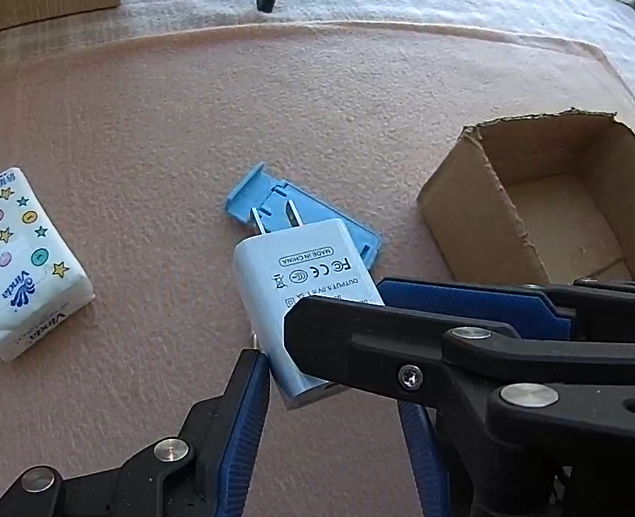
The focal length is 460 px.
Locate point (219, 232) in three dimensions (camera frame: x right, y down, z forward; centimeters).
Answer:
(-4.8, -1.3, 22.0)

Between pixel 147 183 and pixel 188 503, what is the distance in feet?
0.604

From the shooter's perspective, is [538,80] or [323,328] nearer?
[323,328]

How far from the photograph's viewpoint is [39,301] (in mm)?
156

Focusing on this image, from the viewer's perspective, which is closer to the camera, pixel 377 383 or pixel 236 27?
pixel 377 383

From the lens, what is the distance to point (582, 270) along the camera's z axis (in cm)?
26.4

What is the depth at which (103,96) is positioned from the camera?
0.783ft

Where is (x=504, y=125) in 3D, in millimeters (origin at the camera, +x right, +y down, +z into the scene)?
(97, -69, 218)

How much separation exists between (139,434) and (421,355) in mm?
141

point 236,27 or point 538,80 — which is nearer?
point 236,27

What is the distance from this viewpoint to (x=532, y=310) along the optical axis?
0.357 ft

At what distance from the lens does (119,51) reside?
25.6cm

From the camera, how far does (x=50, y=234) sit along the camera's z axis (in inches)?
6.65

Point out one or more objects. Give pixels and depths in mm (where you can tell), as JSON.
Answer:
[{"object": "open cardboard box", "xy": [479, 212], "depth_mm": 206}, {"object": "adapter", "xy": [303, 287]}, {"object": "blue phone stand", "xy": [257, 200], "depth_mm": 228}]

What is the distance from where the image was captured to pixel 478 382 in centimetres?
6.4

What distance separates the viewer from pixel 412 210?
256 millimetres

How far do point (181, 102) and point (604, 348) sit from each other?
0.824ft

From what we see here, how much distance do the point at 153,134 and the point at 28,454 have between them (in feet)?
0.577
